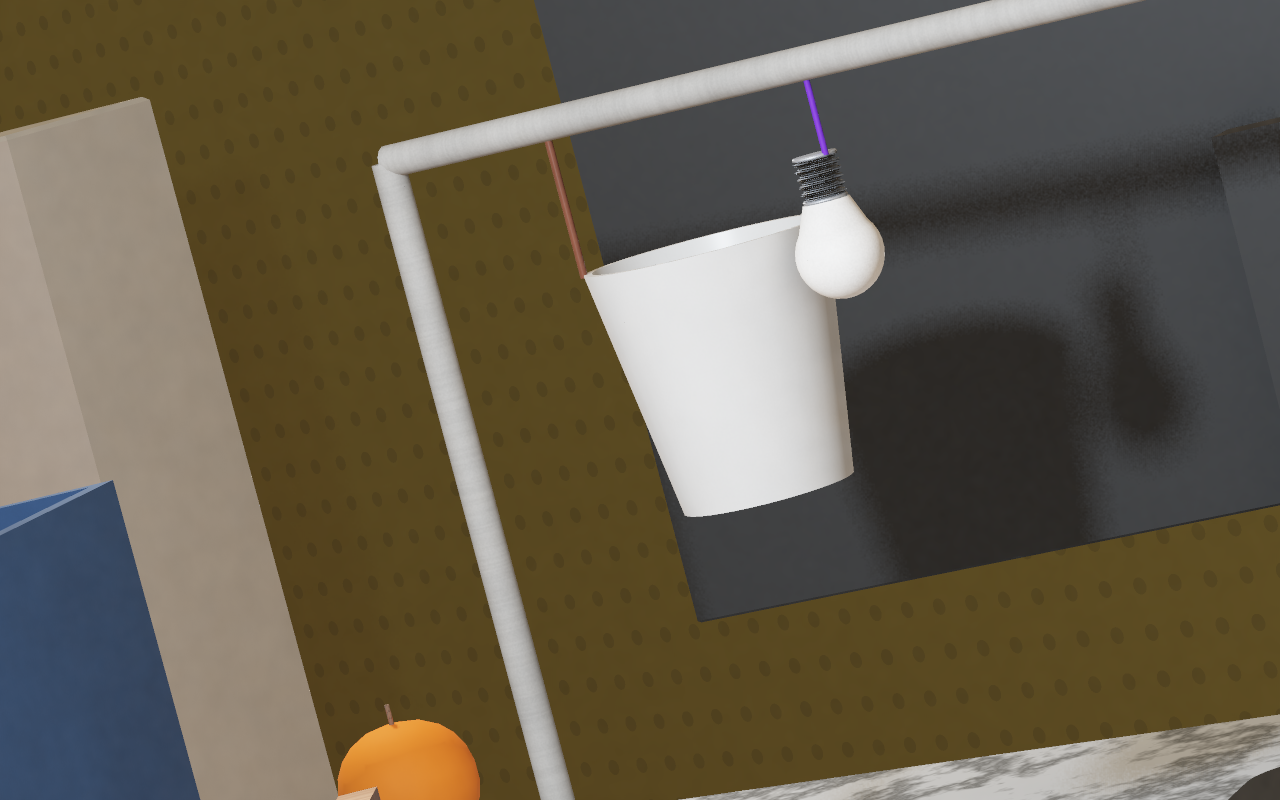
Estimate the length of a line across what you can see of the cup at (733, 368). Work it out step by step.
True size ≈ 7.6 cm
Endpoints: (637, 401), (838, 334)
Size in pixels = √((838 - 637)² + (401 - 334)²) = 212 px
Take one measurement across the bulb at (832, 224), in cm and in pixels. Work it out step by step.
True size ≈ 5.3 cm
Endpoints: (814, 152), (850, 297)
Size in pixels = √((850 - 814)² + (297 - 152)²) = 149 px
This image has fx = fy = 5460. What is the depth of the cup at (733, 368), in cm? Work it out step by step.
Depth = focal length · true size / size in pixels = 5460 · 7.6 / 212 = 195.7 cm
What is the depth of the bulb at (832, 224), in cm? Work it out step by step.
Depth = focal length · true size / size in pixels = 5460 · 5.3 / 149 = 194.2 cm
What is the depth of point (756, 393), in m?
1.937
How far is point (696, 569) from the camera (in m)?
2.260
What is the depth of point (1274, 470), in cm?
216.1
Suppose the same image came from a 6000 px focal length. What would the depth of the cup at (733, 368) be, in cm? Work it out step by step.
Depth = focal length · true size / size in pixels = 6000 · 7.6 / 212 = 215.1 cm
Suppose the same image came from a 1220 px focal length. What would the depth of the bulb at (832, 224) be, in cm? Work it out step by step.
Depth = focal length · true size / size in pixels = 1220 · 5.3 / 149 = 43.4 cm
